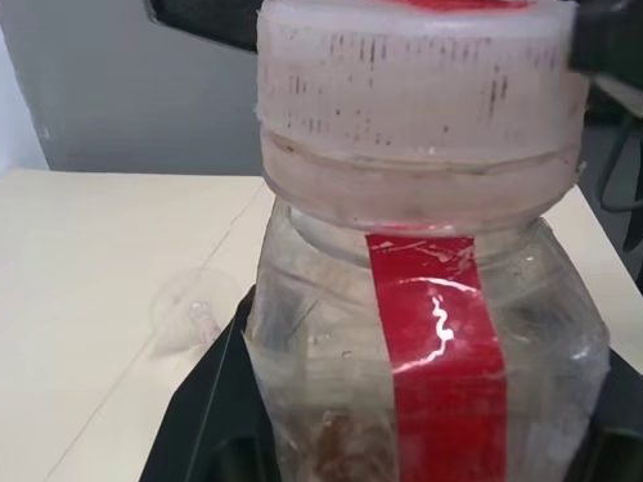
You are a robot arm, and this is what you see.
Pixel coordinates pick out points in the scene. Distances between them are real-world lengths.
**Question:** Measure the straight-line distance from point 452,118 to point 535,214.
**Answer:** 1.7 cm.

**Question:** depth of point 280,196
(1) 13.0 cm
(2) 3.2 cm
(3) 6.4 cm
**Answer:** (3)

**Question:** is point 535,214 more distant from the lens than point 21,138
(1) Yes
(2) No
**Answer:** (2)

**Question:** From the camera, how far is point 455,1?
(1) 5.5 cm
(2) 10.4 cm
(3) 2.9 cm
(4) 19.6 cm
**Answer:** (1)

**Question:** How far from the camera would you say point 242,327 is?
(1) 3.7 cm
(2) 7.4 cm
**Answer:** (2)

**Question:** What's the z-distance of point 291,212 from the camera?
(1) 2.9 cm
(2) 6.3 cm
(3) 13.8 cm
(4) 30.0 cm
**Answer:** (2)

